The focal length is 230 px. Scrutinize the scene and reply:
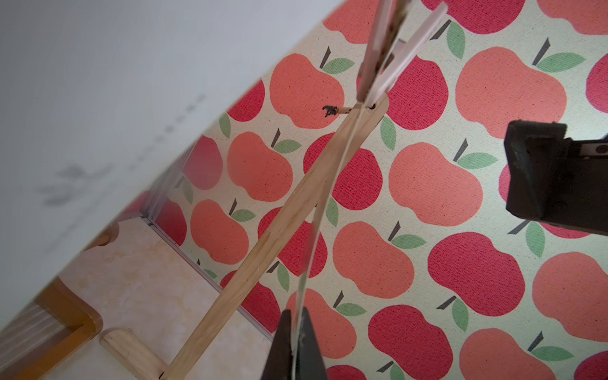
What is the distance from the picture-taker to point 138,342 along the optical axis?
332 millimetres

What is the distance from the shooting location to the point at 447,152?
1.601 ft

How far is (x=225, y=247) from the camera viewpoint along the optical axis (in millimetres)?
601

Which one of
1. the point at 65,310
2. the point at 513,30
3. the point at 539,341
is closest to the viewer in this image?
the point at 65,310

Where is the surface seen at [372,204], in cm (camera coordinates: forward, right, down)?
(52.4, 15.0, 3.0)

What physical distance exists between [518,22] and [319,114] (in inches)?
15.45

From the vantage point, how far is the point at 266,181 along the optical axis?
22.30 inches

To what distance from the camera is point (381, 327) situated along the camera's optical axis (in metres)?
0.542

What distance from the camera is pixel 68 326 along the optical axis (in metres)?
0.298

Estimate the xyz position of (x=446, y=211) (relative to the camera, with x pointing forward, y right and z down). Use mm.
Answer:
(498, 295, 41)

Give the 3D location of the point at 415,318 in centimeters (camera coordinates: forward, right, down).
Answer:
(52.7, 24.5, 26.8)

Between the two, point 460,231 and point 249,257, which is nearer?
point 249,257

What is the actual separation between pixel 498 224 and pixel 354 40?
0.464 m

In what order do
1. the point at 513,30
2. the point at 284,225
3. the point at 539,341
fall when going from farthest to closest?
1. the point at 539,341
2. the point at 513,30
3. the point at 284,225

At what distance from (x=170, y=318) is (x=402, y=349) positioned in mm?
500

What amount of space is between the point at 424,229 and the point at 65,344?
2.011ft

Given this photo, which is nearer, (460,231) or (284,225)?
(284,225)

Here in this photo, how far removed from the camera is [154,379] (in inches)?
12.33

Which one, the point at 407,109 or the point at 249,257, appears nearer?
the point at 249,257

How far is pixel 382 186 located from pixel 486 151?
0.664ft

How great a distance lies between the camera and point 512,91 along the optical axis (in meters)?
0.458

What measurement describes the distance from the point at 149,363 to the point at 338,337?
403 millimetres

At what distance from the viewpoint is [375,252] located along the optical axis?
0.531m
